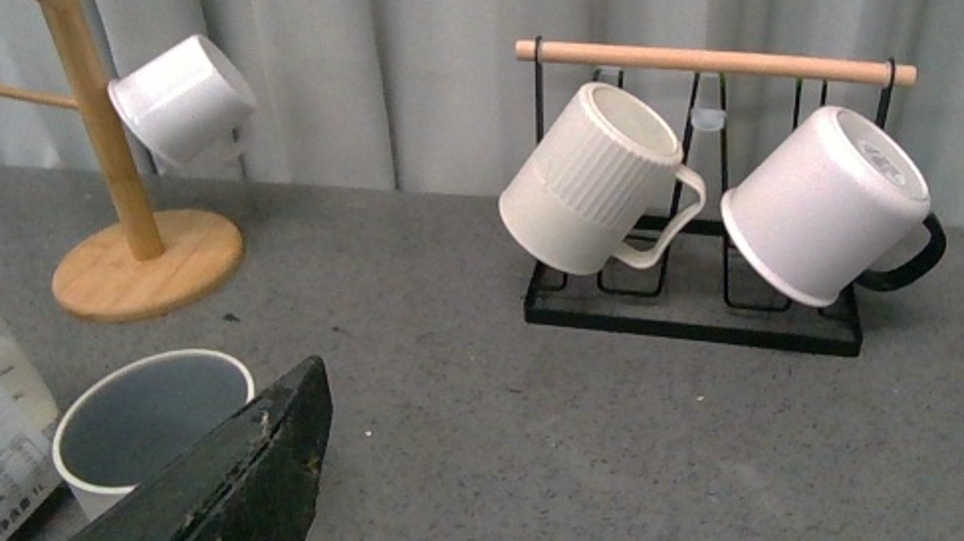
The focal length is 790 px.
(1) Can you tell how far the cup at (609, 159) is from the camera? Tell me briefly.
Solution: Roughly 454 mm from the viewpoint.
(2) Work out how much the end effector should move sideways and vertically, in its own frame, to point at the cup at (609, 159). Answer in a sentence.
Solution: Move the gripper 11 mm right and 138 mm down.
